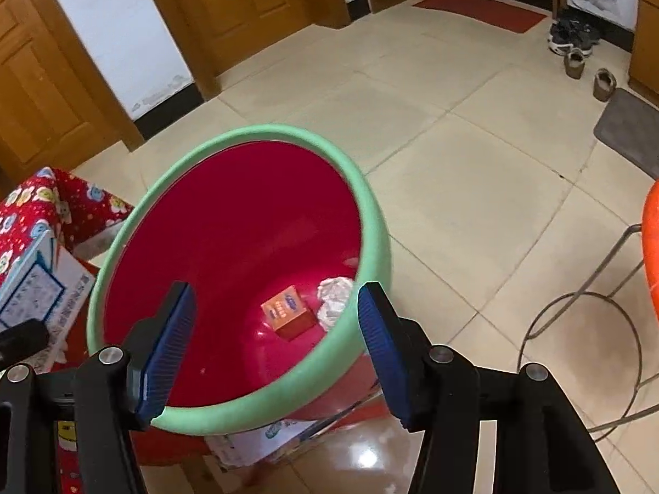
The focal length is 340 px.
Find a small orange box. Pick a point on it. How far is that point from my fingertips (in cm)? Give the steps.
Where the fingertips would meet: pixel (283, 294), depth ≈ 12.9 cm
Small orange box: pixel (288, 314), depth ≈ 38.9 cm
Ahead = object depth - fingertip depth = 38.9 - 12.9 = 26.0 cm
Right of the fingertips ≈ 0.8 cm
Down from the fingertips ≈ 9.9 cm
Distance = sqrt(ahead^2 + right^2 + down^2) = sqrt(26.0^2 + 0.8^2 + 9.9^2) = 27.8 cm
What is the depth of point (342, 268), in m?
0.399
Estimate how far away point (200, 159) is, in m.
0.311
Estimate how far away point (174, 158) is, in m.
1.365
